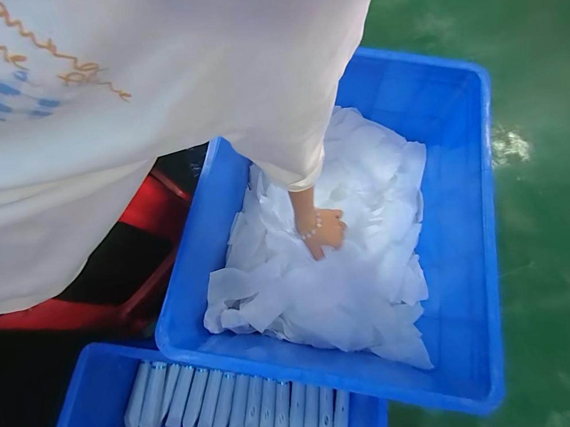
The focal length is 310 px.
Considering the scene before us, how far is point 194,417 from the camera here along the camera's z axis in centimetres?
72.4

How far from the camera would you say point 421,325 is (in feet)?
2.195

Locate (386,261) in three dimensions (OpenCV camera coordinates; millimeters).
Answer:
(238, 112, 711)

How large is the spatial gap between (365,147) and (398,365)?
51.0cm

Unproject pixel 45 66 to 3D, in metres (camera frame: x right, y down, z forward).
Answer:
(-0.104, -0.064, 0.136)

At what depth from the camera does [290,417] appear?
71.2 cm

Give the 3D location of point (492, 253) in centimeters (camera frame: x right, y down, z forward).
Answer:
(31.9, 6.0, 46.0)

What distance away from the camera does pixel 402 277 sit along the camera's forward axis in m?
0.726

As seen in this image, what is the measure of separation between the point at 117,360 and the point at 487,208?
2.468 feet

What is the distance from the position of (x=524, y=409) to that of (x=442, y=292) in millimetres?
412

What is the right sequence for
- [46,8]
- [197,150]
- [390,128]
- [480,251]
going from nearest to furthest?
[46,8] → [480,251] → [390,128] → [197,150]

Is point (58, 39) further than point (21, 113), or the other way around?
point (21, 113)

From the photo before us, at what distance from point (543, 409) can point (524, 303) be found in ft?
0.784

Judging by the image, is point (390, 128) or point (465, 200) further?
point (390, 128)

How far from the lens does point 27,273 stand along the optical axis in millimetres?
317

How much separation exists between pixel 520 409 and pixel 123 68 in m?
1.011

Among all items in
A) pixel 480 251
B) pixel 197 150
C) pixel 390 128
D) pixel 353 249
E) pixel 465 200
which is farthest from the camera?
pixel 197 150

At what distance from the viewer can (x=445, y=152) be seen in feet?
2.228

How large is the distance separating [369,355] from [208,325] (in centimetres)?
33.5

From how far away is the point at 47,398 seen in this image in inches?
51.15

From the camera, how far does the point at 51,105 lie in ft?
0.526

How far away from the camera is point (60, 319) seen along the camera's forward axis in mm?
551

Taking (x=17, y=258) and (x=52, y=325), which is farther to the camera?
(x=52, y=325)
